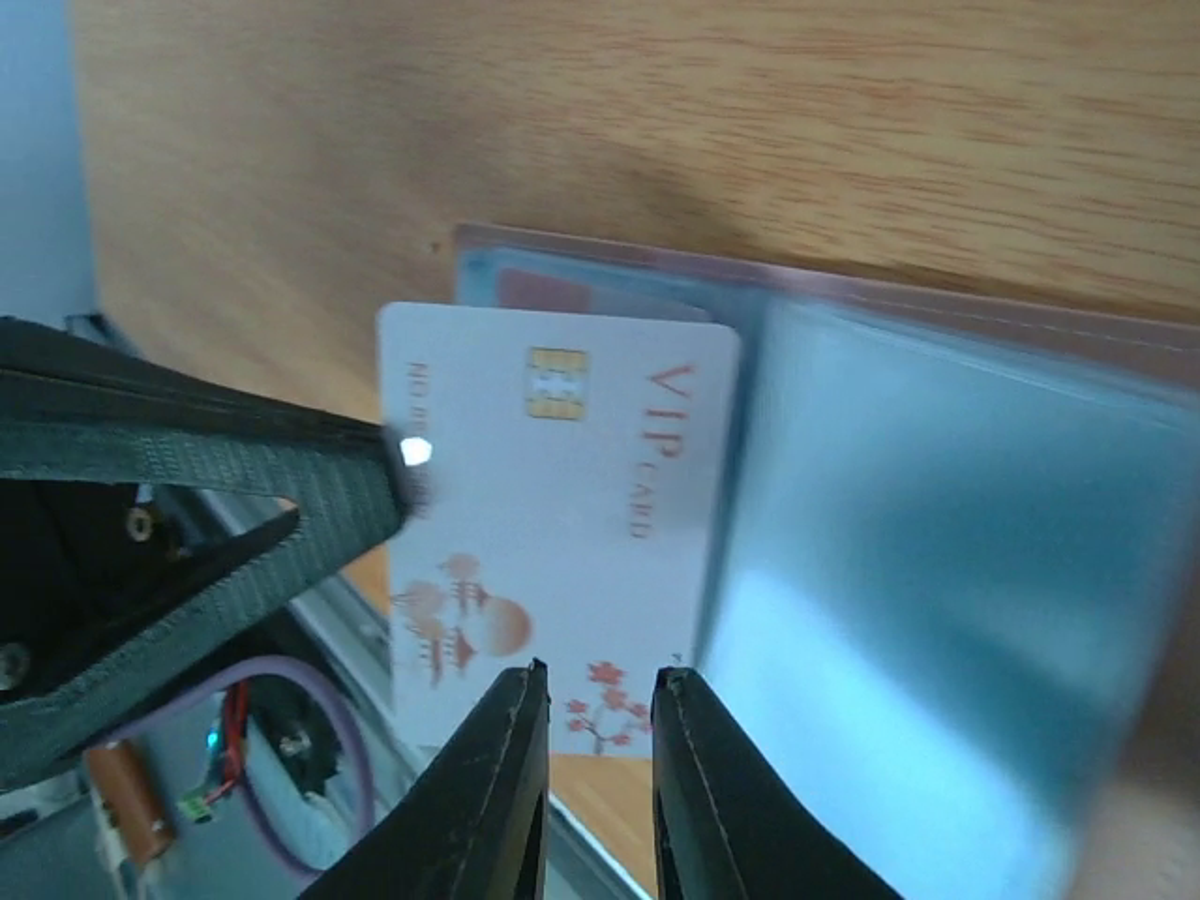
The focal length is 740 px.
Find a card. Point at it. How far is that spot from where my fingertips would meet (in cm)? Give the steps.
Where the fingertips would meet: at (599, 706), depth ≈ 9.5 cm
Card: at (552, 544), depth ≈ 12.6 cm
Forward = object depth - fingertip depth = 12.6 - 9.5 = 3.1 cm
Right of the fingertips ≈ -0.8 cm
Down from the fingertips ≈ -1.7 cm
Distance = sqrt(forward^2 + right^2 + down^2) = sqrt(3.1^2 + (-0.8)^2 + (-1.7)^2) = 3.6 cm
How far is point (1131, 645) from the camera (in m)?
0.091
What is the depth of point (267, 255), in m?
0.263
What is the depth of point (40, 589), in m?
0.118
